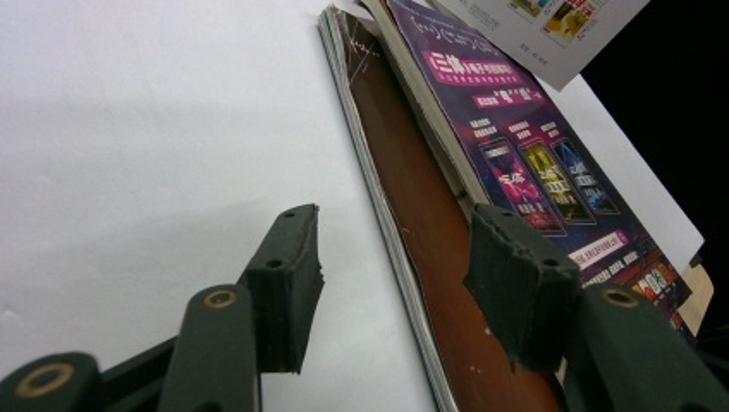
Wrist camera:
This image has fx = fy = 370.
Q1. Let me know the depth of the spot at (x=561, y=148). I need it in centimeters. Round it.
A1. 28 centimeters.

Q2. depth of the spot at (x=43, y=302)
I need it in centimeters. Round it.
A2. 10 centimeters.

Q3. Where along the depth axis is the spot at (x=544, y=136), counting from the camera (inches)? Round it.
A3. 11 inches.

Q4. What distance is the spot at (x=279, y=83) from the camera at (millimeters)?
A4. 182 millimeters.

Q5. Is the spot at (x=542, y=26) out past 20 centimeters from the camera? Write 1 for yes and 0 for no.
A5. 1

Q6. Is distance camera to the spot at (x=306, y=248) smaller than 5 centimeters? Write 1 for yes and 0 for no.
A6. 0

